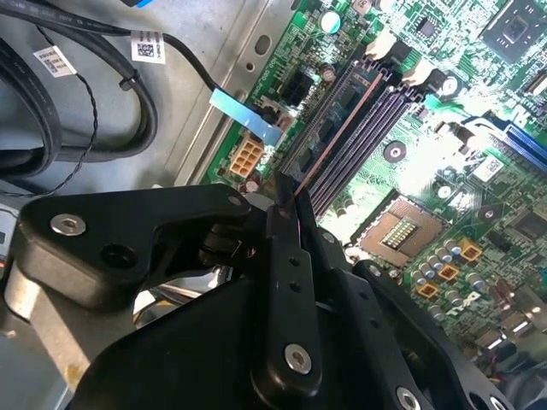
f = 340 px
### Pick the nearer of the point at (437, 232) and the point at (488, 307).
The point at (437, 232)

### How much distance separates the camera from the point at (344, 342)? I need it in cm.
Approx. 7.7 cm

### which is deeper the point at (239, 170) or the point at (500, 219)
The point at (500, 219)

